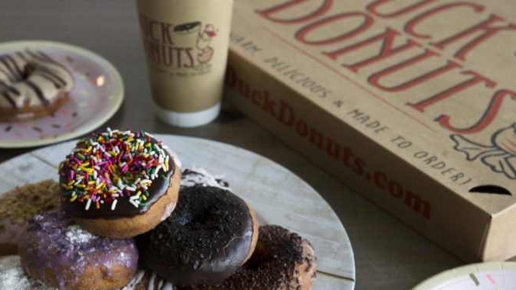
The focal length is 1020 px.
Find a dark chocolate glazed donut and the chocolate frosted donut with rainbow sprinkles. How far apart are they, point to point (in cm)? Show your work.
Dark chocolate glazed donut: pixel (202, 237), depth ≈ 69.2 cm
Chocolate frosted donut with rainbow sprinkles: pixel (119, 182), depth ≈ 68.6 cm
Gap in the image plane ≈ 6.6 cm
Depth gap = 69.2 - 68.6 = 0.6 cm
Distance = √(gap in the image plane² + depth gap²) = √(6.6² + 0.6²) = 6.6 cm
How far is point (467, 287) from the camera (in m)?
0.738
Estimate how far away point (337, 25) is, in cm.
94.7
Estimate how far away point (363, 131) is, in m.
0.814
